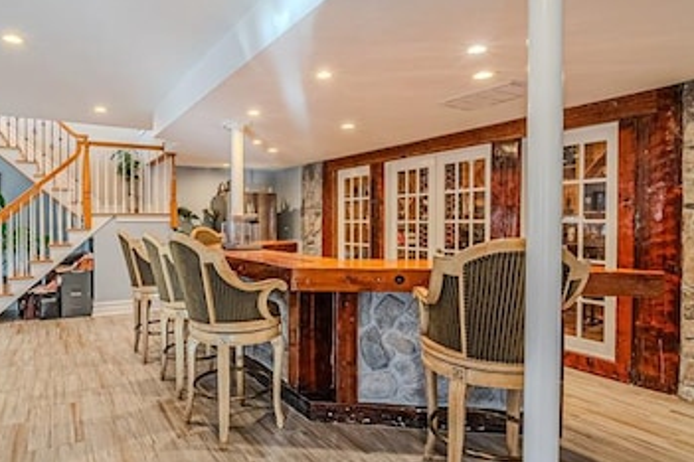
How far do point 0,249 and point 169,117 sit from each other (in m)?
2.86

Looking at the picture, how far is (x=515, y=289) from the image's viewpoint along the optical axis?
1.92m

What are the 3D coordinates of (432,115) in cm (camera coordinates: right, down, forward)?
(70, -109, 433)

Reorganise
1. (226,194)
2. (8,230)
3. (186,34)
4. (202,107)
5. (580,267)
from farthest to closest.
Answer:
1. (226,194)
2. (8,230)
3. (202,107)
4. (186,34)
5. (580,267)

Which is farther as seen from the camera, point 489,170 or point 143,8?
point 489,170

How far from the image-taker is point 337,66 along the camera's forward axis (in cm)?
280

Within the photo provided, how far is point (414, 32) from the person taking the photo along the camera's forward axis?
237 centimetres

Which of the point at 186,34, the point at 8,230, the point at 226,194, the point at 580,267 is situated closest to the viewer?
the point at 580,267

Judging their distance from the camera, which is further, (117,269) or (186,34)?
(117,269)

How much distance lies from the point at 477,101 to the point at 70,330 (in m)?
4.76

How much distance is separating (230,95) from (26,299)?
4.14 metres

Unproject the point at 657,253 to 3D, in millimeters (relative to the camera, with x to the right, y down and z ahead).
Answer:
(2182, 157, 3834)

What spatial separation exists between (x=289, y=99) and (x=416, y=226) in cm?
282

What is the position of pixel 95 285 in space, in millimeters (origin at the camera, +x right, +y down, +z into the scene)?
(-3372, 719, 5215)

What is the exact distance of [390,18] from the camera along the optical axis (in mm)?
2172

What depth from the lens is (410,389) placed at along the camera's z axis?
2798 mm

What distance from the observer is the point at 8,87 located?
351 cm

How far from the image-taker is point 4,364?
10.6ft

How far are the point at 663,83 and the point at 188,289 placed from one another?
3.62 meters

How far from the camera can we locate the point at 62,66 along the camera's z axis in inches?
124

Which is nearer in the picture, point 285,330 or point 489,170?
point 285,330

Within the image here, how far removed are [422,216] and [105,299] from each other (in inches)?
167

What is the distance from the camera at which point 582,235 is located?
4329 mm
